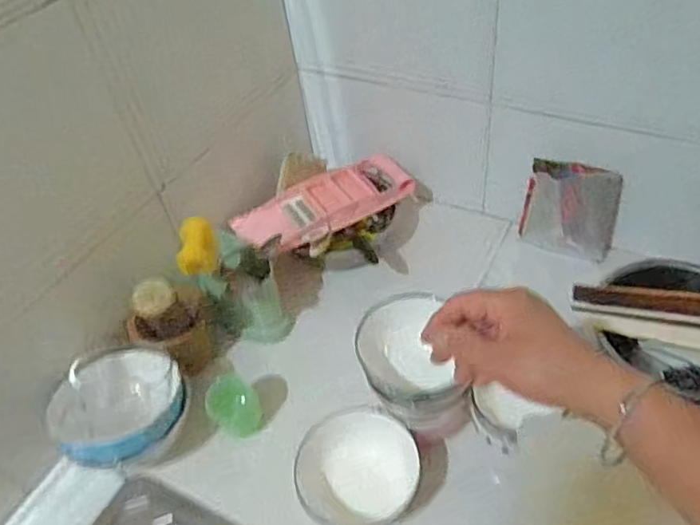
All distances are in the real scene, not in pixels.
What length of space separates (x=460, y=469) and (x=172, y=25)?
607 millimetres

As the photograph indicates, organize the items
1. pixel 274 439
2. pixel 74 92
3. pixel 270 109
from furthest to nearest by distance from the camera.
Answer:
pixel 270 109
pixel 274 439
pixel 74 92

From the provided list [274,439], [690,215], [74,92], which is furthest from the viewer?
[690,215]

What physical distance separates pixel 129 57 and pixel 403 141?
440 millimetres

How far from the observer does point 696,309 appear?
26.06 inches

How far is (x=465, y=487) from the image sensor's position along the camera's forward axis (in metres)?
0.62

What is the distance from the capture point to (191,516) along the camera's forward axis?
66.5cm

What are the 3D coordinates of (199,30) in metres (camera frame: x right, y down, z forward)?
(-0.187, -0.289, 0.735)

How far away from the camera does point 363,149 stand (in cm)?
97.5

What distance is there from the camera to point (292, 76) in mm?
916

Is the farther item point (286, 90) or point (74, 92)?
point (286, 90)

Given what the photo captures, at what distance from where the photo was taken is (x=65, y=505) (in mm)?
689

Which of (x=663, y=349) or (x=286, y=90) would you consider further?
(x=286, y=90)

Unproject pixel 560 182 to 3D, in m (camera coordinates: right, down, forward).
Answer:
(0.294, -0.112, 0.801)

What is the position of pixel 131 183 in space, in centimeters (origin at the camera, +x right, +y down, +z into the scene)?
(-25.9, -9.4, 70.4)

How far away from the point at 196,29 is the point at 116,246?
0.933ft

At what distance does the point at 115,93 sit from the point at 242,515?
19.26 inches

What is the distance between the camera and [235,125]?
33.14 inches

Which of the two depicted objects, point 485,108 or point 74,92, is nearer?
point 74,92

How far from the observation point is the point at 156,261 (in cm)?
75.0

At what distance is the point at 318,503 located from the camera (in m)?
0.64

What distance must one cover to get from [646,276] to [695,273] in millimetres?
57

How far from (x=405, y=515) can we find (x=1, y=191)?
1.751 feet
